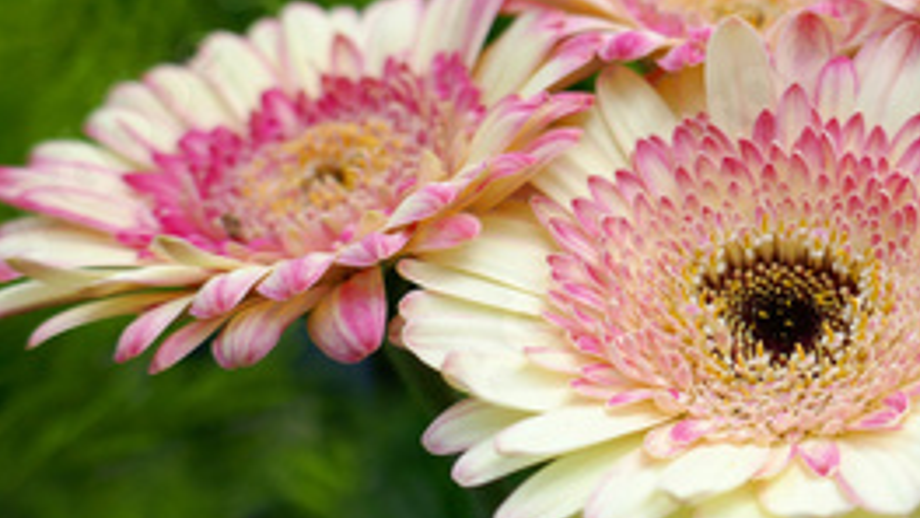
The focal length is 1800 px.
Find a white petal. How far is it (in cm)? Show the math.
Location: (578, 428)
Edges: (498, 442), (666, 414)
Size in the image = √((666 − 498)² + (442 − 414)²) = 170 px
Real size ≈ 2.3 cm
Distance from the camera = focal length × real size ÷ size in the image = 1800 × 2.3 ÷ 170 = 24.4 cm
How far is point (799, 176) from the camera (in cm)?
27.8
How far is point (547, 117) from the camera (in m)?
0.255
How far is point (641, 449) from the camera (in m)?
0.246
